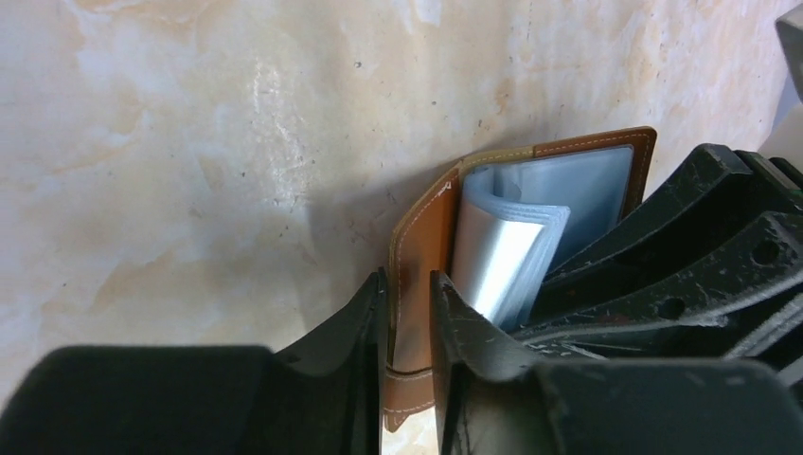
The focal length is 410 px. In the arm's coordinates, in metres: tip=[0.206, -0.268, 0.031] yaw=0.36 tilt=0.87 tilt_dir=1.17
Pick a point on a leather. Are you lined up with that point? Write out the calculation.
Leather: pixel (422, 239)
Spot straight below the gripper: (378, 266)
Error right in the picture ≈ 0.012 m
Error up in the picture ≈ 0.012 m
Picture right, in the arm's axes = (cos(yaw), sin(yaw)) = (cos(0.36), sin(0.36)) = (0.936, 0.352)
Picture up, in the arm's axes = (-sin(yaw), cos(yaw)) = (-0.352, 0.936)
Move = error right · picture right + error up · picture up = 0.012 · (0.936, 0.352) + 0.012 · (-0.352, 0.936) = (0.007, 0.015) m
Target = tip + move = (0.206, -0.268) + (0.007, 0.015) = (0.213, -0.253) m
Length of the move = √(0.007² + 0.015²) = 0.017 m
Lined up (within 0.02 m)? 0.017 < 0.02, so yes
